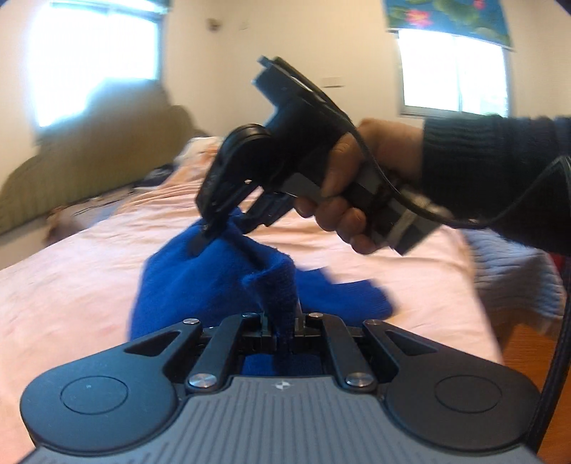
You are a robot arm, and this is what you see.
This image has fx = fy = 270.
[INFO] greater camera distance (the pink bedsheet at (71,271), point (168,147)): point (168,147)
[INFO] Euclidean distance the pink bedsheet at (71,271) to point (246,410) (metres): 0.49
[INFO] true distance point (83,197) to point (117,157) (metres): 0.36
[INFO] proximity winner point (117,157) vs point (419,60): point (117,157)
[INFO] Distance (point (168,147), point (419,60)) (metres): 2.22
